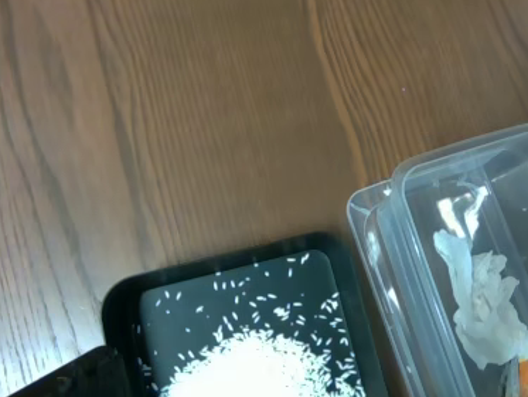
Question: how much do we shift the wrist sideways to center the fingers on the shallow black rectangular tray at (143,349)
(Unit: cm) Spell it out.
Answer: Left fourteen centimetres.

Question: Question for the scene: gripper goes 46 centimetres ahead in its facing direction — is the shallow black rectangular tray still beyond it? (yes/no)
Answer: No.

